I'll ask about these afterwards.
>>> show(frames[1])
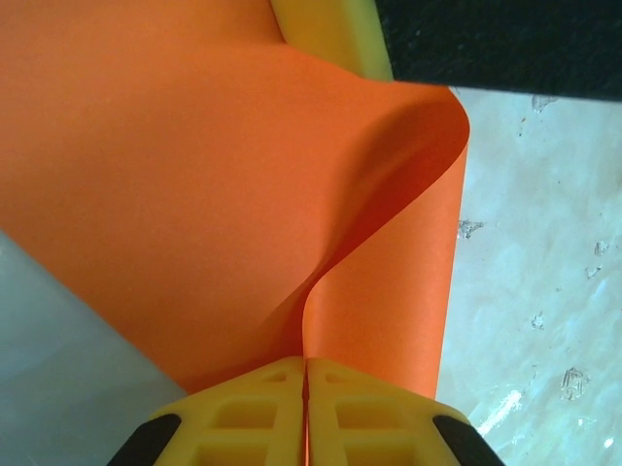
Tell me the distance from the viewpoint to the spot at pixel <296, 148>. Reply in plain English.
Approximately 8.8 centimeters.
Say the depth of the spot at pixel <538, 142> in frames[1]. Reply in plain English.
12.9 centimeters from the camera.
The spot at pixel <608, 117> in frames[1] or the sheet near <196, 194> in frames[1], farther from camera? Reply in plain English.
It would be the spot at pixel <608, 117> in frames[1].
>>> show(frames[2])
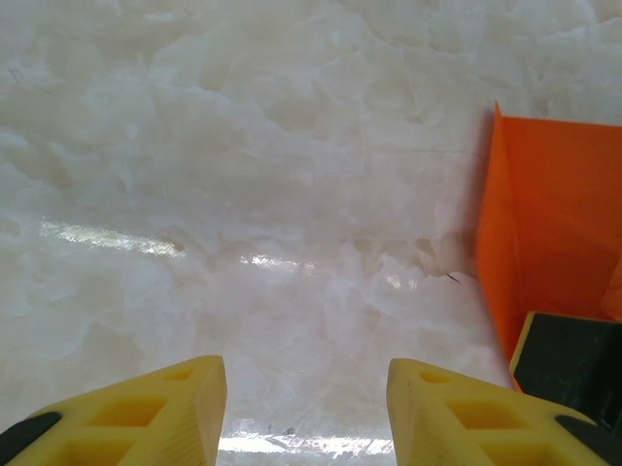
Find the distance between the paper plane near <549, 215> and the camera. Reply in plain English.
22.7 centimeters, roughly.
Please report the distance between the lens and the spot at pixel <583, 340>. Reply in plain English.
I'd estimate 15.2 centimeters.
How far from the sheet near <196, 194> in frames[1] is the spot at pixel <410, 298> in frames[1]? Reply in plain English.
About 6.5 centimeters apart.
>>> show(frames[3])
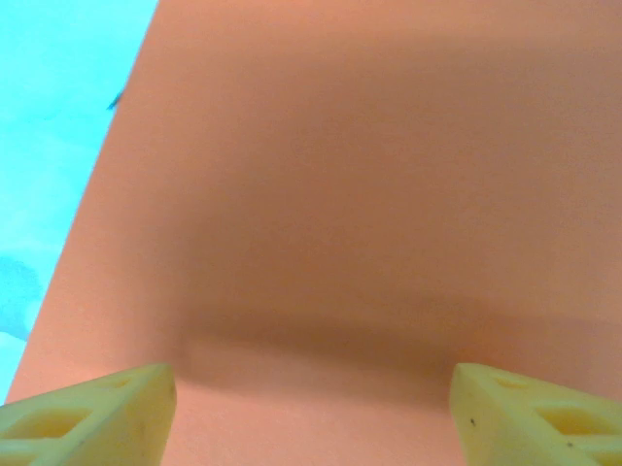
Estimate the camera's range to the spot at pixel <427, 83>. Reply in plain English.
Roughly 8.4 centimeters from the viewpoint.
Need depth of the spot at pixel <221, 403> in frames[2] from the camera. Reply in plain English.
Estimated at 9.0 centimeters.
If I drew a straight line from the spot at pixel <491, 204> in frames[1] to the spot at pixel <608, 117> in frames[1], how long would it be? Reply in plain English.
Around 7.3 centimeters.
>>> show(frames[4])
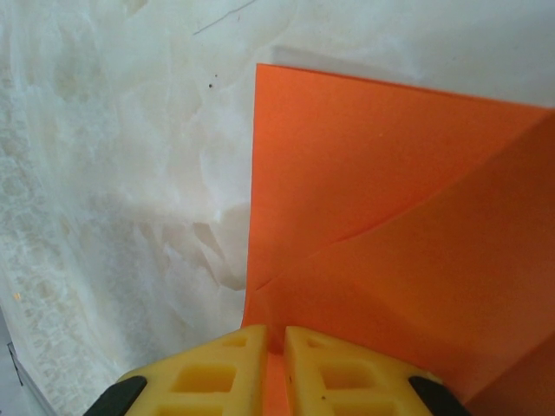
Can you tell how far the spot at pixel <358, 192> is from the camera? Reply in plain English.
The spot at pixel <358, 192> sits about 6.8 centimeters away.
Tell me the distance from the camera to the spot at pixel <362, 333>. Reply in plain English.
The camera is 7.5 centimeters from the spot at pixel <362, 333>.
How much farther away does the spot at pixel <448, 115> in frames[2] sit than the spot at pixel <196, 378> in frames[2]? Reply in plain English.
That's about 13.6 centimeters.
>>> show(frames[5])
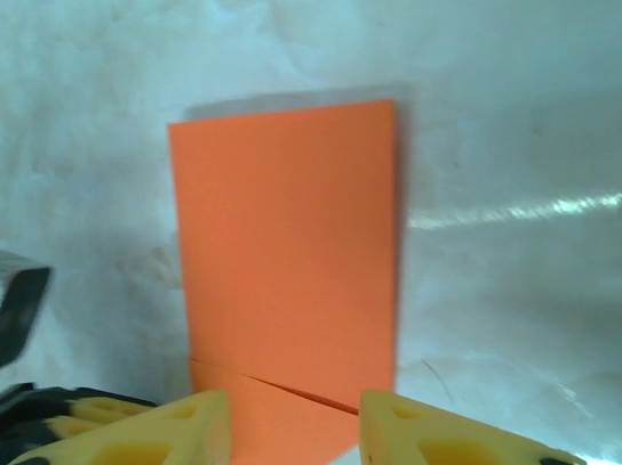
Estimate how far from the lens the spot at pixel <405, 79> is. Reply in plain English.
12.5 centimeters or so.
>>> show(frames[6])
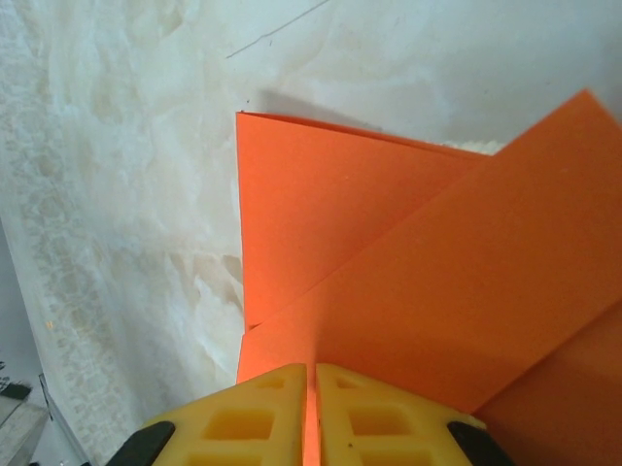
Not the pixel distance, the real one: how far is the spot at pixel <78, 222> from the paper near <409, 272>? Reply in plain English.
Approximately 21.1 centimeters.
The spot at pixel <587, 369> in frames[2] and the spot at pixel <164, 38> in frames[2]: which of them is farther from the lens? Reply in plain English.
The spot at pixel <164, 38> in frames[2] is deeper.
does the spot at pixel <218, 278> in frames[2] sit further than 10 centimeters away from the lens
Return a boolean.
true
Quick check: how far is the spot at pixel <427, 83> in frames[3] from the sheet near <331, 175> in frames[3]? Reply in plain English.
Close to 2.9 centimeters.
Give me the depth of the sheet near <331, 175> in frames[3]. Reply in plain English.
Its depth is about 9.0 centimeters.
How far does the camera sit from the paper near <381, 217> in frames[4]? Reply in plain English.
About 6.6 centimeters.
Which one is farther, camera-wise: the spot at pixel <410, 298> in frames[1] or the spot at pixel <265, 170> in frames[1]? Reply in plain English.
The spot at pixel <410, 298> in frames[1], by depth.
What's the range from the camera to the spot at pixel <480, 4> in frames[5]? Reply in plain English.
It's roughly 11.2 centimeters from the lens.
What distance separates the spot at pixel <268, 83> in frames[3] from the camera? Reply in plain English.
8.9 centimeters, roughly.
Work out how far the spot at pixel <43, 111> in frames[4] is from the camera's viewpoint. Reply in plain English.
16.6 centimeters, roughly.
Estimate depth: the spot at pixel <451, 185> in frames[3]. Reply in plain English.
The spot at pixel <451, 185> in frames[3] sits about 8.7 centimeters away.
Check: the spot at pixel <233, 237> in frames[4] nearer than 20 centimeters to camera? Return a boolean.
true
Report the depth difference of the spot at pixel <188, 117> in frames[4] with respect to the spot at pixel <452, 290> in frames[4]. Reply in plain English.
That's about 3.5 centimeters.
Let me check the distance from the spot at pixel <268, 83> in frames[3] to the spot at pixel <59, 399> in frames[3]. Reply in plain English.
Straight line: 7.8 centimeters.
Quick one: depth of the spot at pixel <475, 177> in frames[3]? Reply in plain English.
About 8.6 centimeters from the camera.
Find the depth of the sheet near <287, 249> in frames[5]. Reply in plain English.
15.5 centimeters or so.
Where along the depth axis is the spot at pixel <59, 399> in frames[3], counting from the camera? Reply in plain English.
7.1 centimeters or so.
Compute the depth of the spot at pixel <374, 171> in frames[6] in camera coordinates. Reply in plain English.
Close to 6.7 centimeters.
